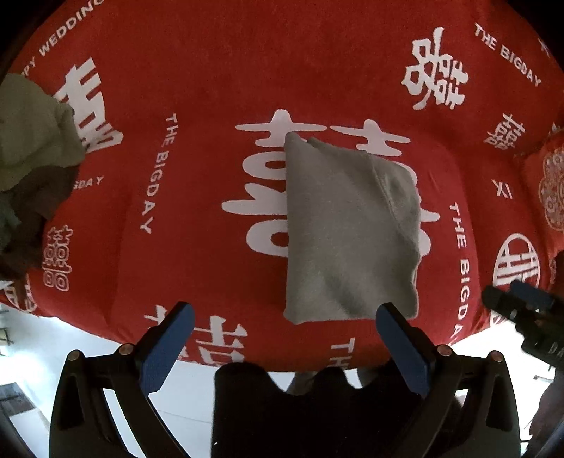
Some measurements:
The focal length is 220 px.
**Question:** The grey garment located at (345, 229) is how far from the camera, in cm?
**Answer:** I'd say 27.9 cm.

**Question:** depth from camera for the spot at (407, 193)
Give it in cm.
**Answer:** 29.2 cm from the camera.

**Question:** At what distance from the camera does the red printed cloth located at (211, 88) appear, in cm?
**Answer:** Depth: 32.8 cm.

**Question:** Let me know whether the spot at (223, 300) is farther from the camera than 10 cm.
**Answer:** yes

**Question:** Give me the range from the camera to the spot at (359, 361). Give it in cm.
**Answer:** About 31.8 cm from the camera.

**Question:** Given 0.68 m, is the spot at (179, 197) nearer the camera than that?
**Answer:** yes

